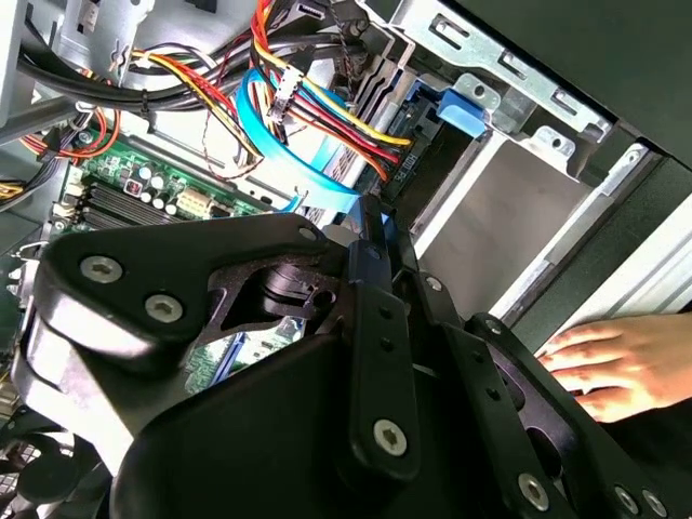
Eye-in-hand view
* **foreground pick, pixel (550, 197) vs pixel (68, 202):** Pixel (550, 197).
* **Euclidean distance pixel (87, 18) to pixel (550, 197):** 24.7 cm.
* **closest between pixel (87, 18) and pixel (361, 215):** Pixel (361, 215).
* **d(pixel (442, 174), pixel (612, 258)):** 7.2 cm.
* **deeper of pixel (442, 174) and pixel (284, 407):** Pixel (442, 174).
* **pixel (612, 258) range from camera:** 16.1 cm.
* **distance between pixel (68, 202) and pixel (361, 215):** 23.3 cm.
